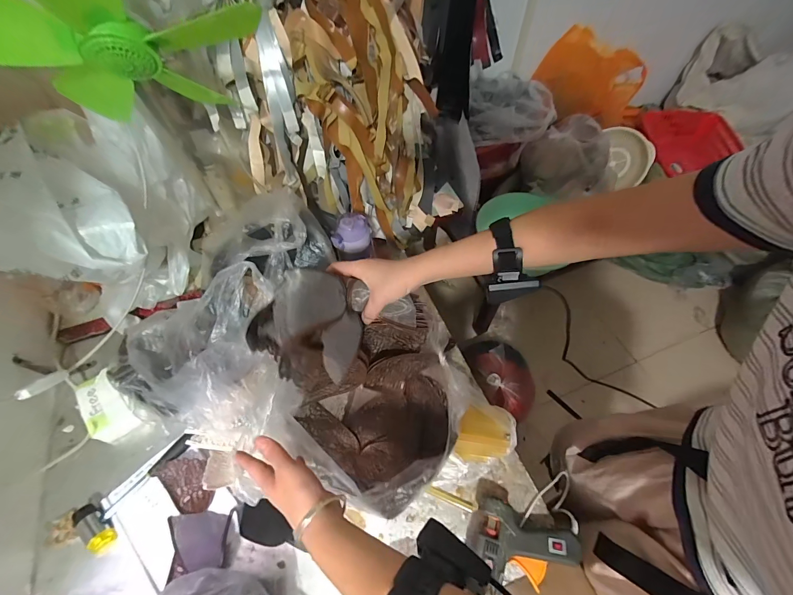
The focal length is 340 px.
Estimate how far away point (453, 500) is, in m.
0.585
